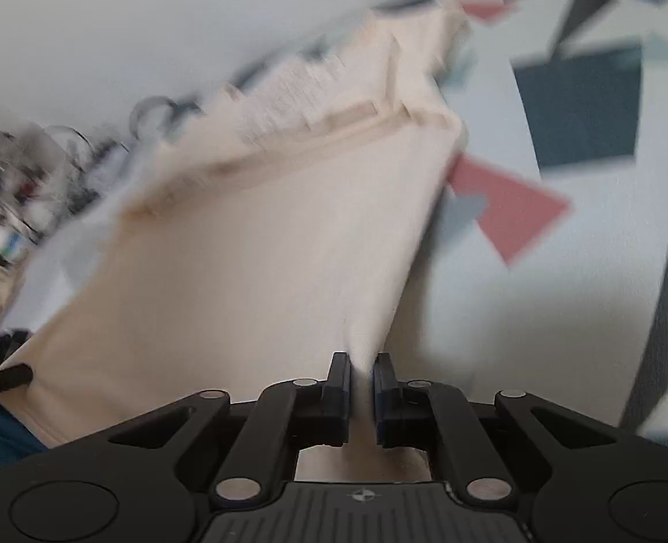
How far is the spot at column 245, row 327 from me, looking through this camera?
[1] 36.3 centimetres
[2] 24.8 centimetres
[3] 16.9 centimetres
2
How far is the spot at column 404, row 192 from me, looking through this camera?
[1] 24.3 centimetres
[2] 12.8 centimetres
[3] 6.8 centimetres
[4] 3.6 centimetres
1
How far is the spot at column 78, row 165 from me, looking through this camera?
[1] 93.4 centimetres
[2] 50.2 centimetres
1
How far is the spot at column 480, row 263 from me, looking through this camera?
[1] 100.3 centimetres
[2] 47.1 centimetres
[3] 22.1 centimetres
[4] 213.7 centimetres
3
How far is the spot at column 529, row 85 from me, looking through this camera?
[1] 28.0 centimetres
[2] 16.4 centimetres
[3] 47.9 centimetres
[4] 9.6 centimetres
1
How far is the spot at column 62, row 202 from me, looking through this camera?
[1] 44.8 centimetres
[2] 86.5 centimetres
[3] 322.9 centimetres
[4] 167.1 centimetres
2
